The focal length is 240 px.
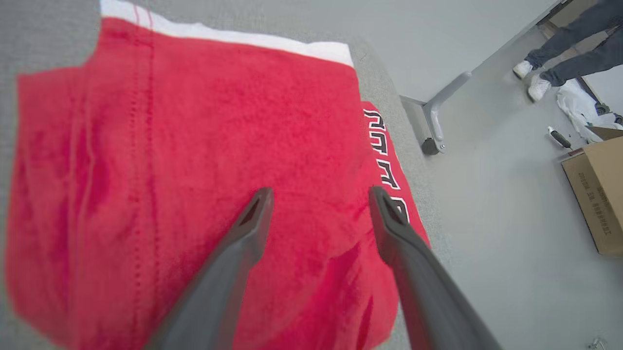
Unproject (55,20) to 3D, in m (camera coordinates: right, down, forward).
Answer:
(-0.175, -0.105, 0.152)

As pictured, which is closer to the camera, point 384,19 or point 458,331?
point 458,331

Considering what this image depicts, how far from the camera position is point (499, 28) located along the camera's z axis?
656 mm

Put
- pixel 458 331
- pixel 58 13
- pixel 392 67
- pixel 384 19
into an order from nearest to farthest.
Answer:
pixel 458 331 < pixel 58 13 < pixel 384 19 < pixel 392 67

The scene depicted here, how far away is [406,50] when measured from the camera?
687 mm

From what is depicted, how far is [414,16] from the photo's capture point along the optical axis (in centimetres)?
59.2

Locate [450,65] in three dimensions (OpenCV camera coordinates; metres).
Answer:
(0.450, -0.348, 0.773)

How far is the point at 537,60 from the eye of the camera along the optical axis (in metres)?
1.78

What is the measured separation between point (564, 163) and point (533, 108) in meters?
0.45

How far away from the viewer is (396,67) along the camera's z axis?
744 mm

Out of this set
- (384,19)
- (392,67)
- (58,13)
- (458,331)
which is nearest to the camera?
(458,331)

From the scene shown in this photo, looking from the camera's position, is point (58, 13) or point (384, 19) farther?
point (384, 19)

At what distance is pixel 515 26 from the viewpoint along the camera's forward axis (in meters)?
0.65

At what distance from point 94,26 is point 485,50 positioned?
0.93m

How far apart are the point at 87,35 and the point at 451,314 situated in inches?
9.82

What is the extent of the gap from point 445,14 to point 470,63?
0.25m

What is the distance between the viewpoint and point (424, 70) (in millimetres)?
777

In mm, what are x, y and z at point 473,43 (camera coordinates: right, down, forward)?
(473, -383, 694)

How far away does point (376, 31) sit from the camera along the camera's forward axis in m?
0.62

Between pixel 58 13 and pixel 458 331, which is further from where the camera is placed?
pixel 58 13

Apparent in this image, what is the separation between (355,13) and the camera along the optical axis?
569 mm

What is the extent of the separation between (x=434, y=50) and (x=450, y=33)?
59mm

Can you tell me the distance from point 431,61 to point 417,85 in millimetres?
103
